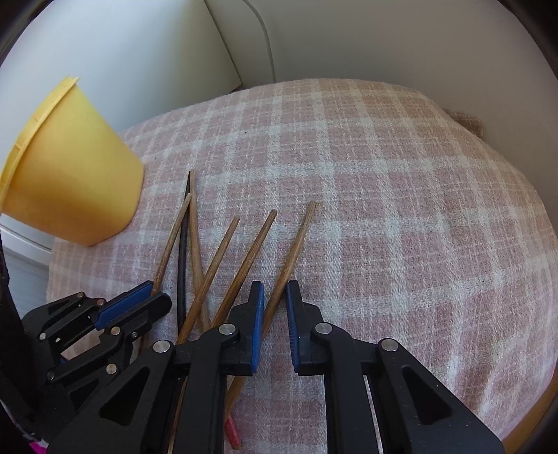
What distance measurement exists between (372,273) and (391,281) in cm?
1.2

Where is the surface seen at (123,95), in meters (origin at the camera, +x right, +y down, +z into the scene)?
(-0.290, -0.258, 0.266)

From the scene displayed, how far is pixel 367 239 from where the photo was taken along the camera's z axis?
0.123 metres

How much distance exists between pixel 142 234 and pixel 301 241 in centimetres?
13.8

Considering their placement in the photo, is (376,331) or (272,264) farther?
(272,264)

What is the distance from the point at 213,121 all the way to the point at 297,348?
0.216 metres

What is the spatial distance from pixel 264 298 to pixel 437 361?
0.115 m

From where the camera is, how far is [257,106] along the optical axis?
0.191 m

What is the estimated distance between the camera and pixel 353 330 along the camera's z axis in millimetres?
106

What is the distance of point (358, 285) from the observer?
11.5cm

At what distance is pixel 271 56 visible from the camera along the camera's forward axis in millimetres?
299

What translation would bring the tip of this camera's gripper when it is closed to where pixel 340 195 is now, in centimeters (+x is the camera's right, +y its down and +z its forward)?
(4.2, -6.0, 0.8)

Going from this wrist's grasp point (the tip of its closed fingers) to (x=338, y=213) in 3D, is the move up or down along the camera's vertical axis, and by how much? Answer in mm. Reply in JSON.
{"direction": "up", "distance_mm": 48}

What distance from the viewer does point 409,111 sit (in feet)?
0.495

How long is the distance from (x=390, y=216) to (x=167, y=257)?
0.160m

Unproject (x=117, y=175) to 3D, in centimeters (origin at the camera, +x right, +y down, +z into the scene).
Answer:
(-14.2, -5.0, 14.8)

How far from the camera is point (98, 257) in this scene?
171mm

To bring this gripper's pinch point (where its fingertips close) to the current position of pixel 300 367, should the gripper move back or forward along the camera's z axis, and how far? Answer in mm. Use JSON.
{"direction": "back", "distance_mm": 65}

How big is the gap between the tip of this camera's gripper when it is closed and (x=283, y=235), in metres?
0.035

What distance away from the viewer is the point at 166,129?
217 mm

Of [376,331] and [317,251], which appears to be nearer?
[376,331]

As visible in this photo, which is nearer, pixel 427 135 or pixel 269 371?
pixel 269 371

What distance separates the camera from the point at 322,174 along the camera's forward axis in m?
0.146

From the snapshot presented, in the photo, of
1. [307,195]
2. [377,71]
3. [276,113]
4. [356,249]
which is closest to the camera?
[356,249]

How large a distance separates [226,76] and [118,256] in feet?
1.533

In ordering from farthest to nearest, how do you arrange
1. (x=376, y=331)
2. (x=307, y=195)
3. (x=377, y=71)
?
(x=377, y=71) > (x=307, y=195) > (x=376, y=331)

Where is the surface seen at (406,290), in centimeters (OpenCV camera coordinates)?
(7.6, 3.4, 10.6)
